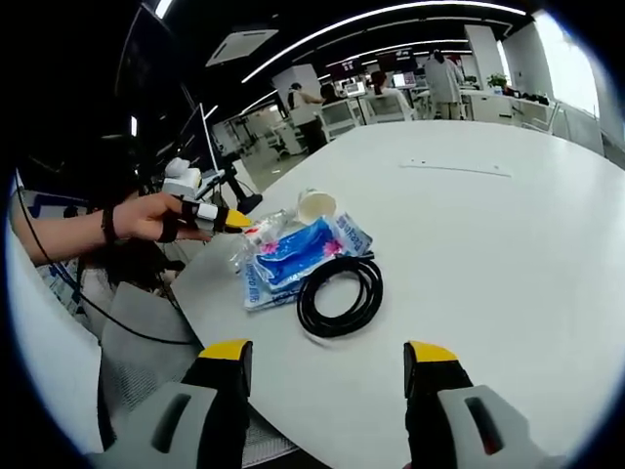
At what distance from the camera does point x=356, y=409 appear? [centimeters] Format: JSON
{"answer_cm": 14.9}
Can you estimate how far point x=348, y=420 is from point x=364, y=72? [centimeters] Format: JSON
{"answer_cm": 389.5}
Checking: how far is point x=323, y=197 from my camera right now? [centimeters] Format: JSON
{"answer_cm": 38.2}
